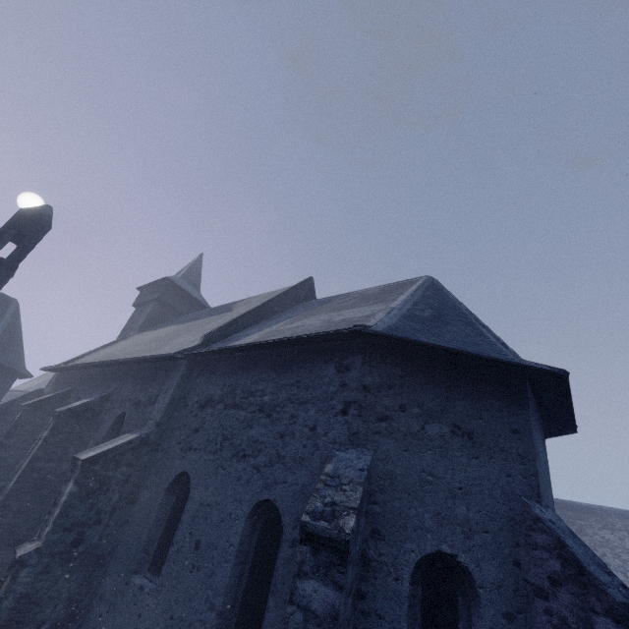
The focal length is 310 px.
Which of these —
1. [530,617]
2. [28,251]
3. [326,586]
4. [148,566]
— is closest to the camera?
[326,586]

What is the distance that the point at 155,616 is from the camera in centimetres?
588

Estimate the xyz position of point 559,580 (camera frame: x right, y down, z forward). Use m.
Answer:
(3.39, 3.68, 4.35)

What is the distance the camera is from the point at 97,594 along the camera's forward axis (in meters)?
7.06

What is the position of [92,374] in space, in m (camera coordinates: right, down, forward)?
(-9.78, 2.67, 13.88)

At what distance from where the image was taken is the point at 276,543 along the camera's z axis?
5504mm

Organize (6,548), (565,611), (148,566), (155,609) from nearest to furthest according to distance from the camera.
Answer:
(565,611) < (155,609) < (148,566) < (6,548)

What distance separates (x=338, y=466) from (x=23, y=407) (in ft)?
49.5

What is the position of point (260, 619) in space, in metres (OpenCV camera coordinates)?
(-0.85, 4.84, 4.98)

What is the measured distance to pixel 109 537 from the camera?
24.5 feet

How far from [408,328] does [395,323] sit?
30 cm

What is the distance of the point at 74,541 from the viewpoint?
7.00 m

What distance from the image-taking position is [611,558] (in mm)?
21812

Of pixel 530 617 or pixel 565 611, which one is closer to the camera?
pixel 565 611

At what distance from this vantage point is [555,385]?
6199mm

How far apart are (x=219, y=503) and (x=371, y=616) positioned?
3.42 m

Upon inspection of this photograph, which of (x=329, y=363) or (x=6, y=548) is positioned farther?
(x=6, y=548)

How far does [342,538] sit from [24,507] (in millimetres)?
11117

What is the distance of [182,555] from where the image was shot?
20.6ft

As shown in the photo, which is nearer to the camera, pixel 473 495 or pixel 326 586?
pixel 326 586

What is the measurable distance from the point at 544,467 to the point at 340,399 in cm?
481

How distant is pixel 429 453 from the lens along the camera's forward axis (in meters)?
5.51

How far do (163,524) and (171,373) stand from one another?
4.02 m
